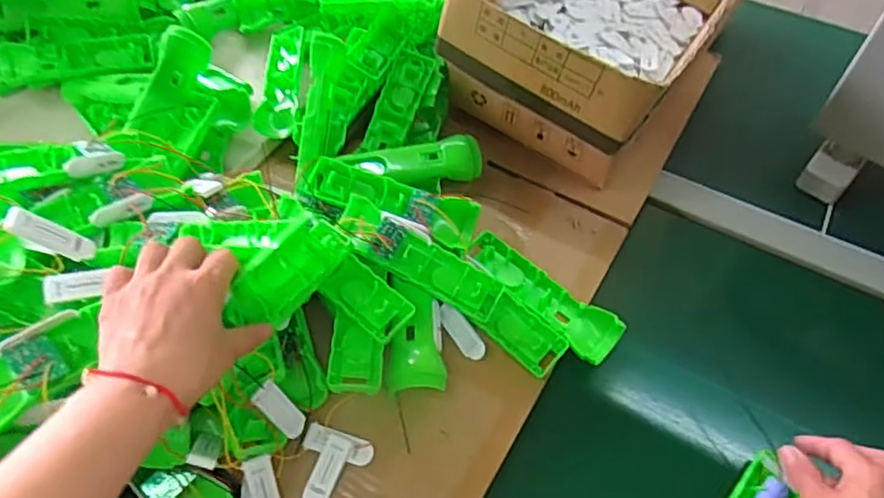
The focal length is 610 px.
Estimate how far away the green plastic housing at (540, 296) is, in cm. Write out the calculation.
Endpoints: (469, 250), (615, 346)
True size ~ 16.5 cm
Size in pixels = sqrt((615 - 469)**2 + (346 - 250)**2) = 175 px
Distance from the camera = focal length * true size / size in pixels = 610 * 16.5 / 175 = 57.5 cm
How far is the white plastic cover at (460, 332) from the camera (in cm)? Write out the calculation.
Endpoints: (442, 304), (481, 359)
True size ~ 6.1 cm
Size in pixels = sqrt((481 - 442)**2 + (359 - 304)**2) = 67 px
Distance from the camera = focal length * true size / size in pixels = 610 * 6.1 / 67 = 55.5 cm
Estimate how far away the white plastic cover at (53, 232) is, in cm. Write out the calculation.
Endpoints: (4, 218), (93, 258)
True size ~ 6.9 cm
Size in pixels = sqrt((93 - 4)**2 + (258 - 218)**2) = 98 px
Distance from the camera = focal length * true size / size in pixels = 610 * 6.9 / 98 = 42.9 cm
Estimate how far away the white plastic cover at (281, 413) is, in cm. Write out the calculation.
Endpoints: (258, 388), (302, 433)
True size ~ 4.8 cm
Size in pixels = sqrt((302 - 258)**2 + (433 - 388)**2) = 63 px
Distance from the camera = focal length * true size / size in pixels = 610 * 4.8 / 63 = 46.5 cm
